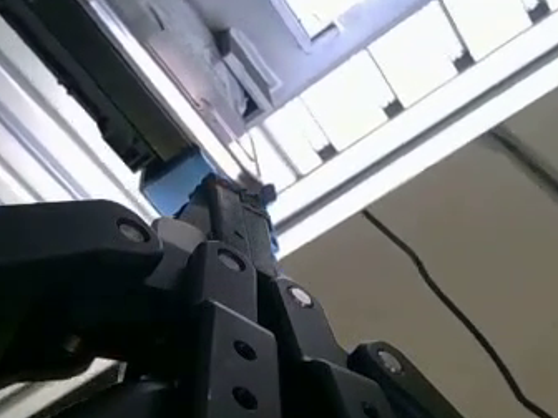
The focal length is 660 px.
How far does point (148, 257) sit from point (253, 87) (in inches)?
8.68

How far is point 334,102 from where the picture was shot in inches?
13.72

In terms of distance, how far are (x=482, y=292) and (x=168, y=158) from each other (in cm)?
129.3

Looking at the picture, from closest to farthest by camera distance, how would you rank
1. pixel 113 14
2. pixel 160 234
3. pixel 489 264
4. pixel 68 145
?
pixel 160 234, pixel 113 14, pixel 68 145, pixel 489 264

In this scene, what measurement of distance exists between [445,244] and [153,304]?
1262 mm

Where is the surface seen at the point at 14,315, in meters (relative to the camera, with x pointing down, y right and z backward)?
(0.016, -0.039, -0.092)

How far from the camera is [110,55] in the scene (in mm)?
163

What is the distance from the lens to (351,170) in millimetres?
369

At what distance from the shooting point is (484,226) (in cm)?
130.4

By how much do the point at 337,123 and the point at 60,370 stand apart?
0.890ft

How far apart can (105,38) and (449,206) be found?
1.180 meters

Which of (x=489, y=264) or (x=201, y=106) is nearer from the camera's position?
(x=201, y=106)

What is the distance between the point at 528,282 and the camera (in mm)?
1368

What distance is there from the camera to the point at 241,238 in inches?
5.54

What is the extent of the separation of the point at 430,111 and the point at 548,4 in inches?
2.85

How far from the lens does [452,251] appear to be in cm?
133.2

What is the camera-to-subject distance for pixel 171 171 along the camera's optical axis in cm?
17.7

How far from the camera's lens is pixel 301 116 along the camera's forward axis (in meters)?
0.350

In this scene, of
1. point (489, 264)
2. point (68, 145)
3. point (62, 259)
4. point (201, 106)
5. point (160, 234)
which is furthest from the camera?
point (489, 264)

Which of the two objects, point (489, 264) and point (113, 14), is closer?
point (113, 14)

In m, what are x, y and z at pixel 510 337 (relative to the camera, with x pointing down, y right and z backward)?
(0.273, 0.485, -1.441)

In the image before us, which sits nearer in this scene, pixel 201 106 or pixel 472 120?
pixel 201 106

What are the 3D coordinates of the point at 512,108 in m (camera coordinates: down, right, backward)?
(-0.051, 0.118, -0.354)
